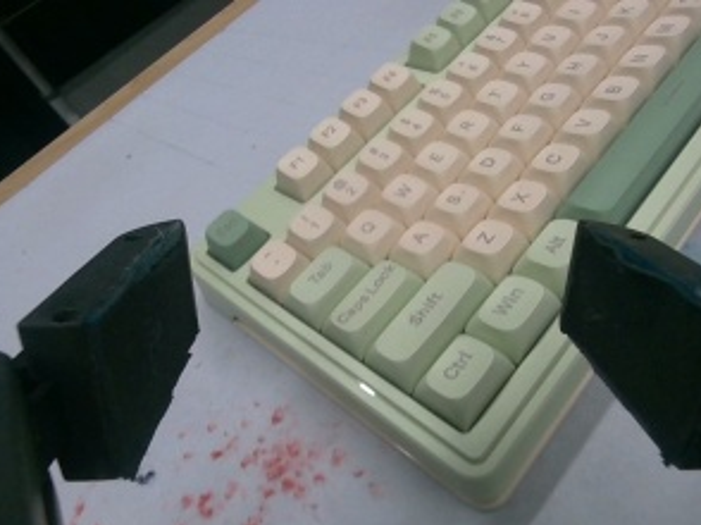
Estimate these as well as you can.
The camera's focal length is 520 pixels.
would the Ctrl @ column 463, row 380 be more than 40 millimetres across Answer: no
